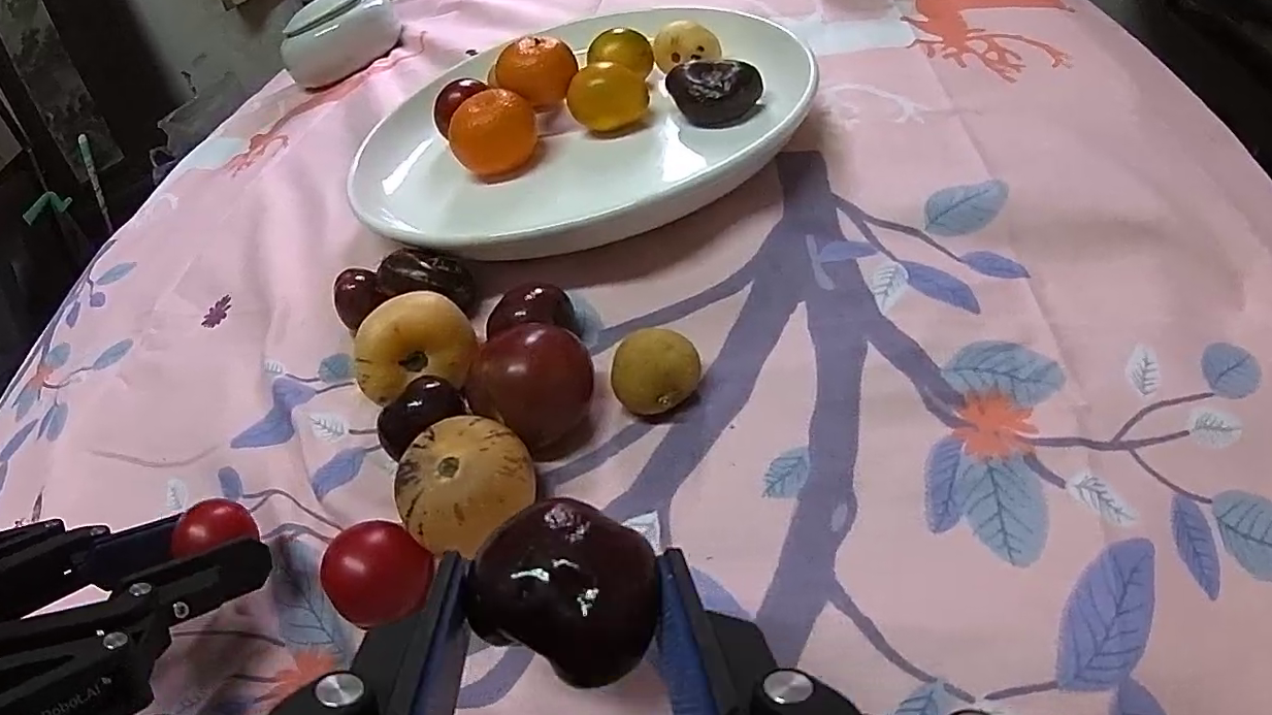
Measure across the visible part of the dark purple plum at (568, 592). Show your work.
True size ≈ 2.8 cm
Edge pixels: (536, 653), (608, 518)
Size in the image = √((608 − 536)² + (653 − 518)²) = 153 px
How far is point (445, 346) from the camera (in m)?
0.223
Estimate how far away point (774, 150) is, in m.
0.238
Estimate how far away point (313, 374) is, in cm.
27.4
